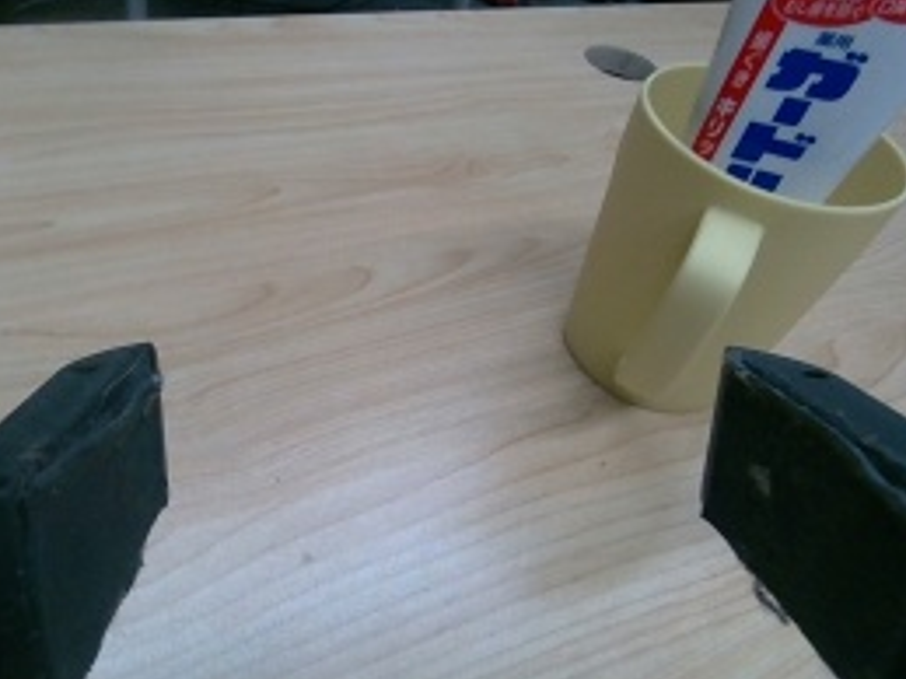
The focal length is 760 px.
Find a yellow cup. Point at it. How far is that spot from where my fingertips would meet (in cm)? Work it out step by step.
Where the fingertips would meet: at (429, 397), depth ~ 11.4 cm
Yellow cup: at (715, 257), depth ~ 20.8 cm
Forward = object depth - fingertip depth = 20.8 - 11.4 = 9.4 cm
Right of the fingertips ~ 8.7 cm
Down from the fingertips ~ -3.2 cm
Total distance = sqrt(forward**2 + right**2 + down**2) = sqrt(9.4**2 + 8.7**2 + (-3.2)**2) = 13.2 cm
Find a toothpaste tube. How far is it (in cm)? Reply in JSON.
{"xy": [862, 5], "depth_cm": 19.3}
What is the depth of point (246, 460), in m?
0.24
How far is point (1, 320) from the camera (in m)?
0.27
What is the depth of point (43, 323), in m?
0.27
